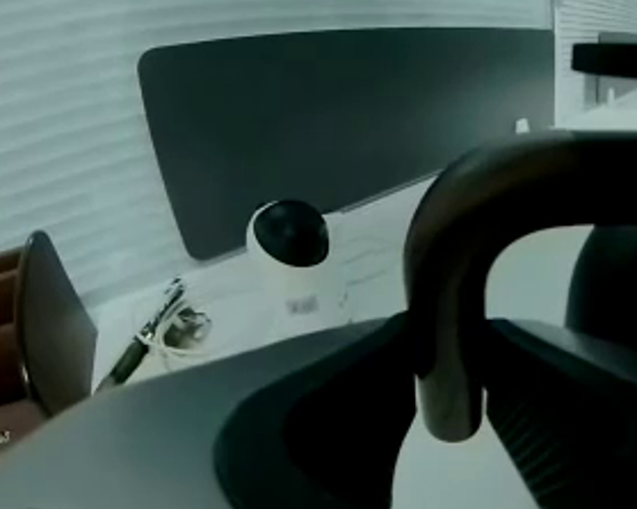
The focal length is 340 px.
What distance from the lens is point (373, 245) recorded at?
1.402 feet

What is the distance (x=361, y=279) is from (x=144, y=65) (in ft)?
1.03

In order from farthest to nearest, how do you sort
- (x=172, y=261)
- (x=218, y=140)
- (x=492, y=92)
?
(x=492, y=92)
(x=172, y=261)
(x=218, y=140)

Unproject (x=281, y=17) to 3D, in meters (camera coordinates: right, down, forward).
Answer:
(-0.067, -0.294, 0.388)

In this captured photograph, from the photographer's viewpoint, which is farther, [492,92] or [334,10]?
[492,92]

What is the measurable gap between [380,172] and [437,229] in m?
0.45

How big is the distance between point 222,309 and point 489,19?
659 mm

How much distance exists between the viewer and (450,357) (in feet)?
0.32

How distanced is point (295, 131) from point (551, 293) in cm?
34.5

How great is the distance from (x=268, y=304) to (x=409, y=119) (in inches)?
13.08

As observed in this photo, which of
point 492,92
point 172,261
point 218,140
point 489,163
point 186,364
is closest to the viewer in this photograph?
point 489,163

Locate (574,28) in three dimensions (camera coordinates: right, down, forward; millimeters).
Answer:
(642, -577, 591)

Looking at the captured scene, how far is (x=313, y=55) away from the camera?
1.265ft

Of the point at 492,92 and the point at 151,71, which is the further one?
the point at 492,92

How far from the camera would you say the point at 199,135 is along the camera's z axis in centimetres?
38.2

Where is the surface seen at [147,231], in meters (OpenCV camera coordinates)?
(-0.207, -0.020, 0.436)

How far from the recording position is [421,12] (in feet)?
1.47

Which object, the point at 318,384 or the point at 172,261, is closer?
the point at 318,384

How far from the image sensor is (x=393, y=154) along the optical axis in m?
0.50

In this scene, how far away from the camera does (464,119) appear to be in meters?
0.54

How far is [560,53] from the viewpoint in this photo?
0.60 m

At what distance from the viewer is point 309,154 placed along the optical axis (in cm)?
44.5

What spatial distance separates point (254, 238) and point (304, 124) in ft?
0.66
